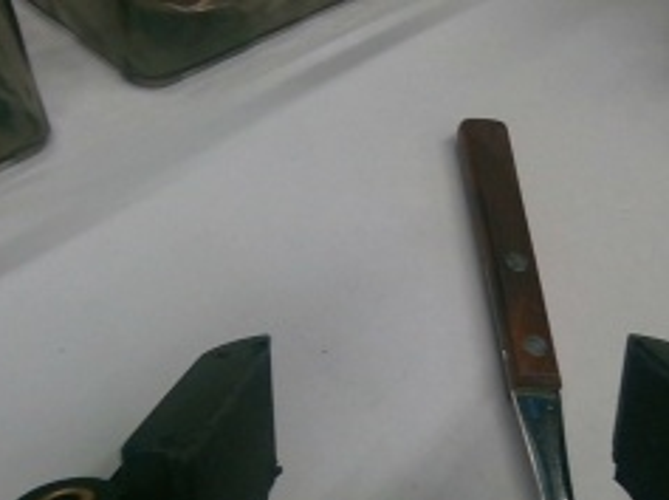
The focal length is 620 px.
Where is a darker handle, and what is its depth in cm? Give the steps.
Pixel: (495, 190)
Edges: (484, 260), (531, 250)
Size in the image = √((531 − 484)² + (260 − 250)²) = 48 px
Real size ≈ 1.4 cm
Distance from the camera = focal length × real size / size in the image = 620 × 1.4 / 48 = 18.1 cm
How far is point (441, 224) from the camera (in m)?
0.183
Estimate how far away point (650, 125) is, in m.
0.232
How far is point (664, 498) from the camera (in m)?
0.085
